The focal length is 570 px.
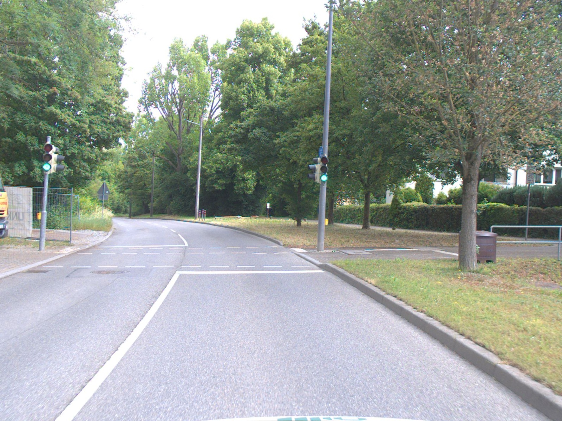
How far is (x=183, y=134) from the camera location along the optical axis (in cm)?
7247

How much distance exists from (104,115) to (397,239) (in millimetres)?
18962

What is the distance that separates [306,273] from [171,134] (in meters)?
64.9

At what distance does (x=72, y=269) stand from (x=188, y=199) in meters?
57.6

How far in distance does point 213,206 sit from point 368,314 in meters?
59.5

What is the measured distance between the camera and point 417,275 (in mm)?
11176

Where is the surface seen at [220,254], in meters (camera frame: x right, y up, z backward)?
(-1.97, -1.36, -18.44)

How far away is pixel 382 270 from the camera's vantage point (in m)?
12.0

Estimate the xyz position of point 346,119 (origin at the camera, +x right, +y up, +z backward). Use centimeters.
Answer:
(331, 436, -2856)

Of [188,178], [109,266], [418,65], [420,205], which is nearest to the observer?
[418,65]

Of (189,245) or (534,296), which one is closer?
(534,296)

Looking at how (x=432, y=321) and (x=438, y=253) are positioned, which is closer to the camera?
(x=432, y=321)

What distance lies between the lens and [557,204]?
27.5 m

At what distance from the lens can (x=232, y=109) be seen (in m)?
61.7

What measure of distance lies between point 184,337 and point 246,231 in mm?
24453

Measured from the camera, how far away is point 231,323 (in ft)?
24.8

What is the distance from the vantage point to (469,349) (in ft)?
19.4

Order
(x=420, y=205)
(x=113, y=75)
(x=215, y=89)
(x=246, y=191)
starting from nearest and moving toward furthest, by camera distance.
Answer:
(x=113, y=75)
(x=420, y=205)
(x=246, y=191)
(x=215, y=89)

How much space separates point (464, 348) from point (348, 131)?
1902 centimetres

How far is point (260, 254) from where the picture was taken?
18.7 m

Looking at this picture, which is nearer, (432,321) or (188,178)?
(432,321)

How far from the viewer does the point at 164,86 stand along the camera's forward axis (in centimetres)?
6744

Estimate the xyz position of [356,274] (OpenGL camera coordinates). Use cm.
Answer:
(159, -128, -1186)
